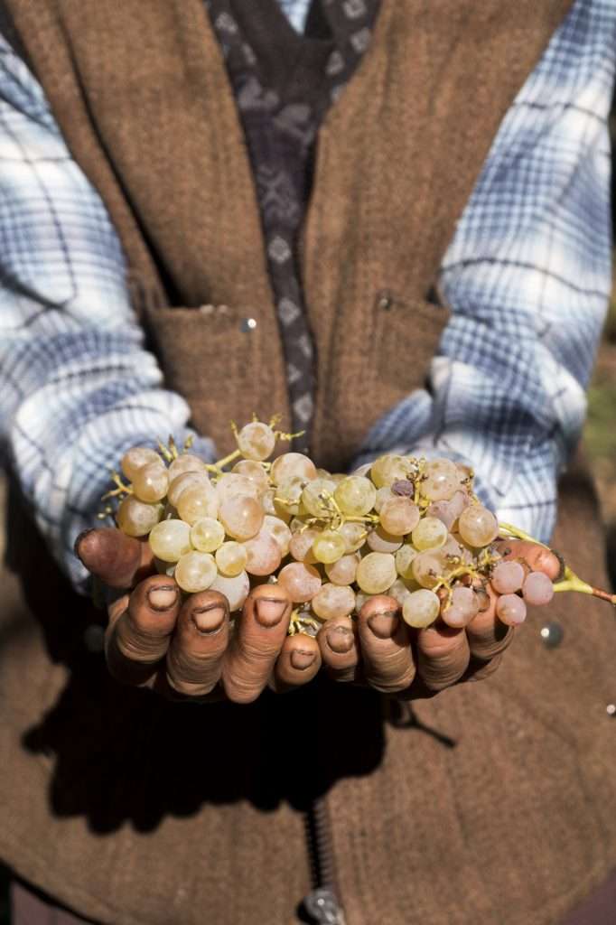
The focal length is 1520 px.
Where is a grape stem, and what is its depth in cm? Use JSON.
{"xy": [569, 572], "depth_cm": 68.3}
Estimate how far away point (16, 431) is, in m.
0.844
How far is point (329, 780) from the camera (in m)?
0.843
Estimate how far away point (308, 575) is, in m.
0.650
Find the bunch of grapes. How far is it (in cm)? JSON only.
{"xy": [323, 530], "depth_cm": 64.7}
